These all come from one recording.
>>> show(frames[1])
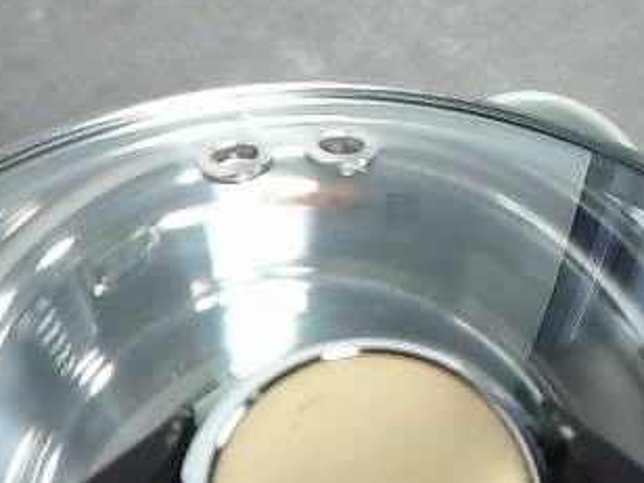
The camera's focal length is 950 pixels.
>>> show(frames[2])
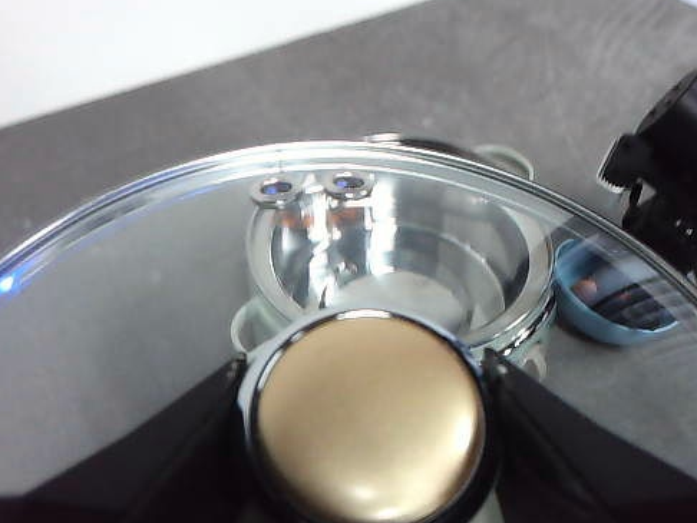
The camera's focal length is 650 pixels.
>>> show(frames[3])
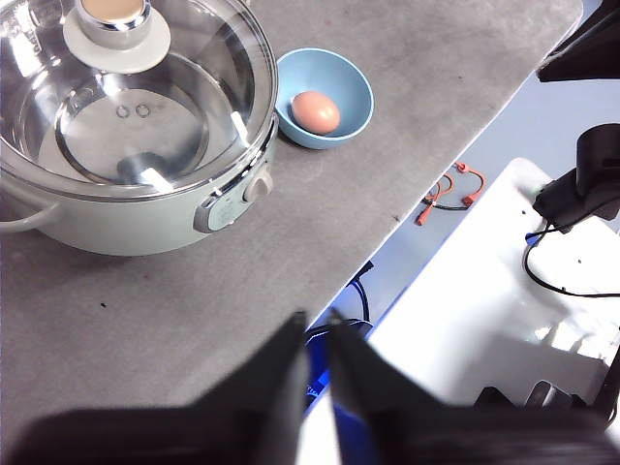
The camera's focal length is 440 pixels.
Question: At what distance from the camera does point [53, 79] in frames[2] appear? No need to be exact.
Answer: 822 millimetres from the camera.

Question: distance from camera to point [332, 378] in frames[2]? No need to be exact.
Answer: 105 millimetres, roughly.

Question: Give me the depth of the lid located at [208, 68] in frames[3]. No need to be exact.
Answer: Maybe 437 millimetres.

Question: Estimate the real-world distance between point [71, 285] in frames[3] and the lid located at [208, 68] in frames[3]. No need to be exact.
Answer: About 243 millimetres.

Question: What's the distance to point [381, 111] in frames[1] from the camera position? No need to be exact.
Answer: 199 millimetres or so.

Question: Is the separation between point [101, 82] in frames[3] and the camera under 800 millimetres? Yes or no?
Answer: yes

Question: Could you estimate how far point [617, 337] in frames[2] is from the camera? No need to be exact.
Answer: About 559 millimetres.

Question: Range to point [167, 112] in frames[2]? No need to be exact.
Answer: It's 848 millimetres away.

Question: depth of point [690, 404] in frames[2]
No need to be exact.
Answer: 541 millimetres, roughly.

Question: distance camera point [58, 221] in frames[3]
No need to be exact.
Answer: Estimated at 324 millimetres.

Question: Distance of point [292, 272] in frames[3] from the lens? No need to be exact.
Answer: 455 millimetres from the camera.

